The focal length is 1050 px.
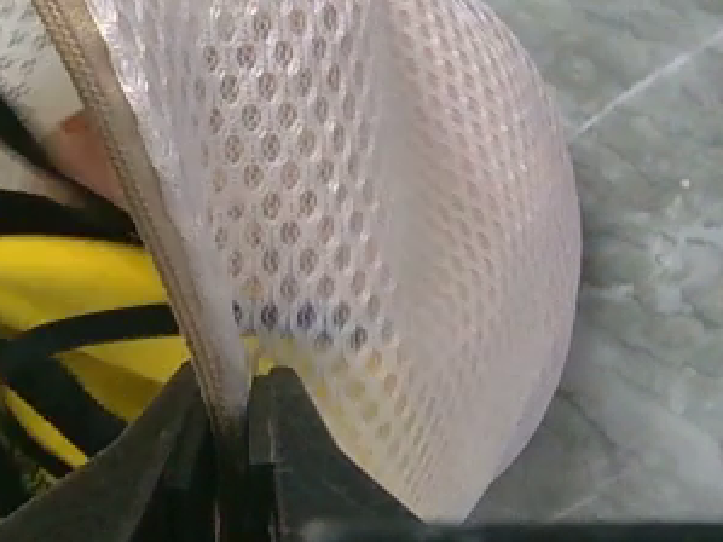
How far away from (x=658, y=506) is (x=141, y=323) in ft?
0.434

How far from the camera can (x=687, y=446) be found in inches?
9.88

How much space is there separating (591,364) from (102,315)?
122 mm

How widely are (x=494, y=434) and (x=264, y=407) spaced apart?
0.094 metres

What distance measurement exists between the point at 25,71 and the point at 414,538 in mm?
156

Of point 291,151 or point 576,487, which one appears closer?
point 291,151

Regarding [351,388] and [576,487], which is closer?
[351,388]

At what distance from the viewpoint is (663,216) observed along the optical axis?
0.255m

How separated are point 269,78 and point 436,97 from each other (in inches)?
2.07

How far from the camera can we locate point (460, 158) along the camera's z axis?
195mm

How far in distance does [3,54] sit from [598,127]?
149 millimetres

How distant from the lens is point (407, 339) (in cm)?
17.2

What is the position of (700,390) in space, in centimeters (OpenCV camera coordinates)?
(7.8, 2.8, 25.1)

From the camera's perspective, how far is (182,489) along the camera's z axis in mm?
101

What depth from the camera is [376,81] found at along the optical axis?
0.170 meters

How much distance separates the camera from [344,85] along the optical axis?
16.0 cm

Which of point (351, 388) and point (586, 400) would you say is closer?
point (351, 388)

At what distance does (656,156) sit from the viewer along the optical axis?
0.257 meters

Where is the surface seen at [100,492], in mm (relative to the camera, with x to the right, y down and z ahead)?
(-24, 20, 96)

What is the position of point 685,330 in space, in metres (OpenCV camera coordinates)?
(0.075, 0.014, 0.252)

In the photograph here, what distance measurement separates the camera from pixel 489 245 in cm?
20.0
